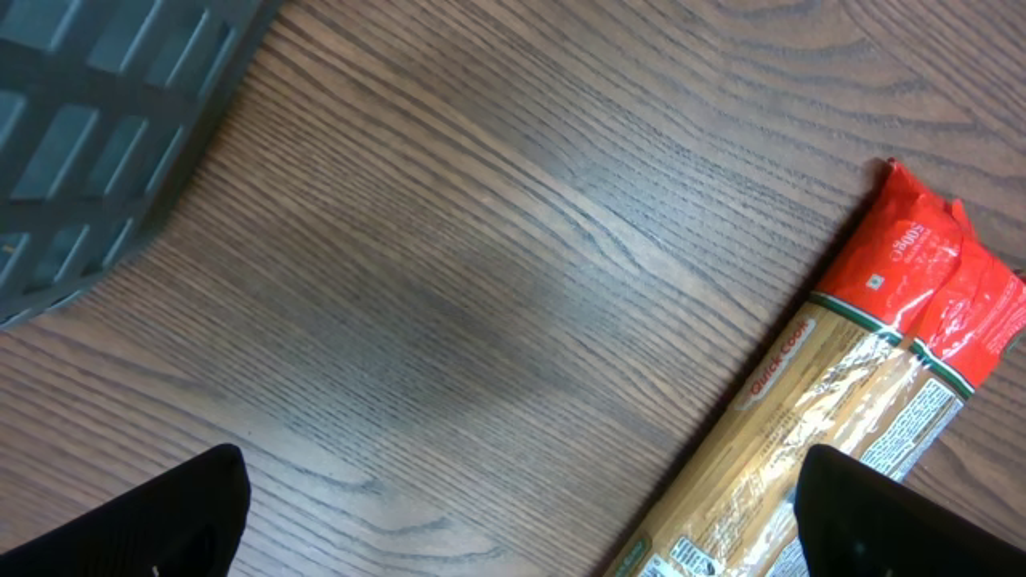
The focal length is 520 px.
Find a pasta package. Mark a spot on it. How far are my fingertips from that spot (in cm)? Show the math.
Where the fingertips would meet: pixel (510, 474), depth ≈ 9.5 cm
Pasta package: pixel (888, 347), depth ≈ 21.8 cm
Ahead = object depth - fingertip depth = 21.8 - 9.5 = 12.3 cm
Right of the fingertips ≈ 15.8 cm
Down from the fingertips ≈ -1.0 cm
Distance = sqrt(ahead^2 + right^2 + down^2) = sqrt(12.3^2 + 15.8^2 + (-1.0)^2) = 20.0 cm
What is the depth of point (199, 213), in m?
0.221
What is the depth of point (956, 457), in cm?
25.8
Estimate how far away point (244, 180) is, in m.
0.220
